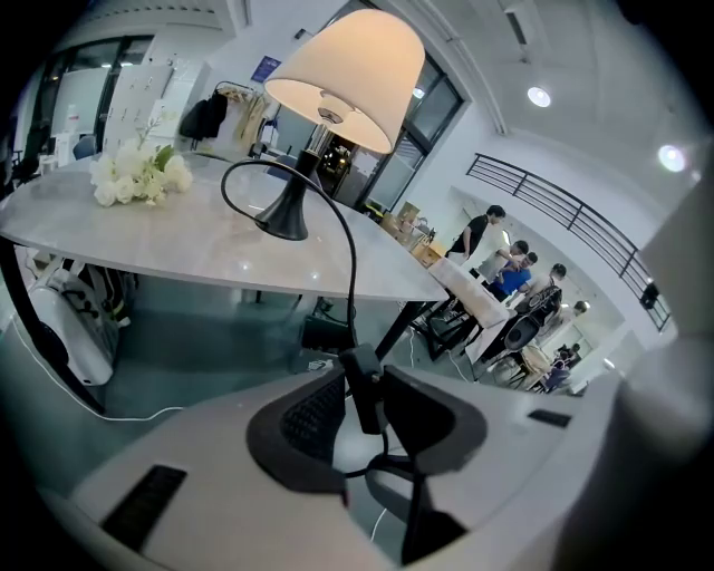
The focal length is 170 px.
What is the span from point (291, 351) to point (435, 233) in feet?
15.259

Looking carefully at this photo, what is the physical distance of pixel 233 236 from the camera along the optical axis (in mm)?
189

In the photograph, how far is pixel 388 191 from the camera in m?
3.869

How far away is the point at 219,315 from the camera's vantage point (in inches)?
29.63

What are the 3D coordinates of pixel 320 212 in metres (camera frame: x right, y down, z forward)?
(-0.121, -0.219, 0.480)

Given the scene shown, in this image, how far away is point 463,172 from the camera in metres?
3.765

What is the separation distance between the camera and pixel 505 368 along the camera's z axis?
2266 millimetres

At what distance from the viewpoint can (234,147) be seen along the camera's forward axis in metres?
1.754

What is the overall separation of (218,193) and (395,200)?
4.513 meters

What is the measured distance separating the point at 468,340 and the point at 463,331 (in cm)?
112.3

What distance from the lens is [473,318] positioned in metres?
1.295

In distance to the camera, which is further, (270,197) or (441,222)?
(441,222)

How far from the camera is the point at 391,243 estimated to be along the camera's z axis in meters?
0.645

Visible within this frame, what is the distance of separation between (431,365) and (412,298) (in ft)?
4.448

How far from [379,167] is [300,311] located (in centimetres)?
370.7

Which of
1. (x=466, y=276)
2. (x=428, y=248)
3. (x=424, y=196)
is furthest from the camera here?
(x=428, y=248)

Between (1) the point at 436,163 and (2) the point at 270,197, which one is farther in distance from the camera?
(1) the point at 436,163

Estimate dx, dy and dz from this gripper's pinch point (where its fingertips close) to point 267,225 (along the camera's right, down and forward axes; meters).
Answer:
(-0.156, -0.146, 0.129)

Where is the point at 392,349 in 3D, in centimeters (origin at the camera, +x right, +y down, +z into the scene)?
(24.9, 51.8, 128.0)

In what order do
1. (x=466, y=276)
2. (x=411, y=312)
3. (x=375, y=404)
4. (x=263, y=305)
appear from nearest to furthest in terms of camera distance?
(x=375, y=404) → (x=411, y=312) → (x=263, y=305) → (x=466, y=276)

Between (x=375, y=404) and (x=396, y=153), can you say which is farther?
(x=396, y=153)

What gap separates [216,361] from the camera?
588 mm

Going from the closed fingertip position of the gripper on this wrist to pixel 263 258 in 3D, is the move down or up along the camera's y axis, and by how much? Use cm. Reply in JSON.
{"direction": "up", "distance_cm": 8.7}

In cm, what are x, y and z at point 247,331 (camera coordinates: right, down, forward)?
(-60.6, 25.2, 78.5)

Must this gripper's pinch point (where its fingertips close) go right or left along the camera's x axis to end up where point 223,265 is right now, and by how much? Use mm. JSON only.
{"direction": "left", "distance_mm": 152}

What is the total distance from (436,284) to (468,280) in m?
0.850

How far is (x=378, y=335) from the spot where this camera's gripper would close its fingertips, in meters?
1.283
